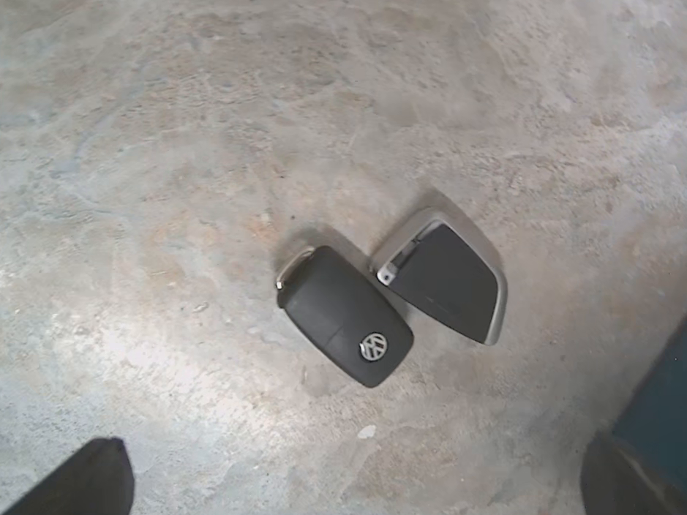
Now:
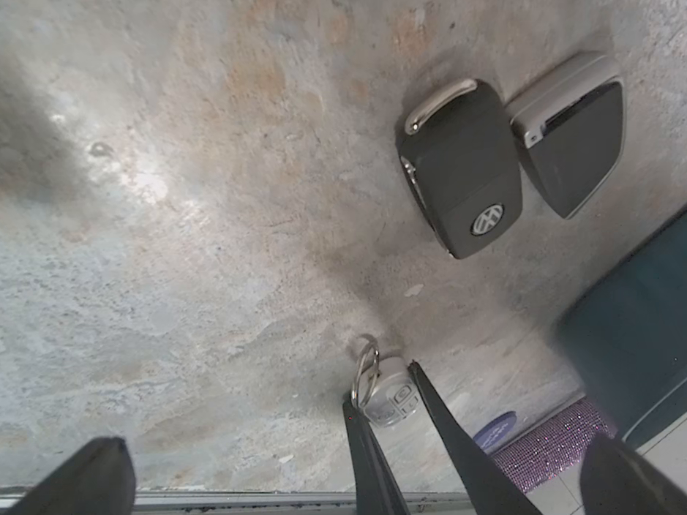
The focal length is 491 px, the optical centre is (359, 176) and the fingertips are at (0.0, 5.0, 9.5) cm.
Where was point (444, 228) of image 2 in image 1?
[336, 359]
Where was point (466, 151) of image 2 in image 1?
[322, 294]
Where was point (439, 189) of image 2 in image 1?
[313, 326]
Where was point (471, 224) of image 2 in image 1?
[358, 352]
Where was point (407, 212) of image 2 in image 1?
[322, 355]
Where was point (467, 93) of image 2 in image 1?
[308, 255]
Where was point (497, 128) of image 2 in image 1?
[341, 274]
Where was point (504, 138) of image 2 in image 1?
[353, 280]
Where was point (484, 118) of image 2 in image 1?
[325, 268]
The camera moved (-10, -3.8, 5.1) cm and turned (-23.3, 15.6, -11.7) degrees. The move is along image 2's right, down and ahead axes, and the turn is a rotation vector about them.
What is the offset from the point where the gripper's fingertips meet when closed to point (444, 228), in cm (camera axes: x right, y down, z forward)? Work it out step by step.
Match in image 1: (336, 359)
Lens distortion: small
With the camera's turn undone = (336, 359) rotated by (23.3, -15.6, 11.7) degrees = (185, 134)
Parallax in x = 185 − 444 = -259 px
Pixels from centre = 185 − 359 = -174 px
Depth = (focal length × move right − pixels from centre × move ahead) / parallax = (491 × (-10) − (-174) × 5.1) / (-259) = (-4910 − (-887.4)) / (-259) = -4022.6 / (-259) = 15.5 cm
Right of the camera = (x − centre x) × depth / focal length = (444 − 359) × 15.5 / 491 = 2.7 cm
Down from the camera = (y − centre y) × depth / focal length = (228 − 176) × 15.5 / 491 = 1.6 cm
From the fingertips = (right, down, depth) − fingertips = (2.7, 1.6, 15.5) − (0.0, 5.0, 9.5) = (2.7, -3.4, 6.0) cm
Between the fingers? no
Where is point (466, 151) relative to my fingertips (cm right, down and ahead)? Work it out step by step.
Match in image 1: (322, 294)
Lens distortion: small
With the camera's turn undone = (322, 294) rotated by (23.3, -15.6, 11.7) degrees = (178, 67)
Parallax in x = 178 − 466 = -288 px
Pixels from centre = 178 − 359 = -181 px
Depth = (focal length × move right − pixels from centre × move ahead) / parallax = (491 × (-10) − (-181) × 5.1) / (-288) = (-4910 − (-923.1)) / (-288) = -3986.9 / (-288) = 13.8 cm
Right of the camera = (x − centre x) × depth / focal length = (466 − 359) × 13.8 / 491 = 3.0 cm
Down from the camera = (y − centre y) × depth / focal length = (151 − 176) × 13.8 / 491 = -0.7 cm
From the fingertips = (right, down, depth) − fingertips = (3.0, -0.7, 13.8) − (0.0, 5.0, 9.5) = (3.0, -5.7, 4.3) cm
Between the fingers? no
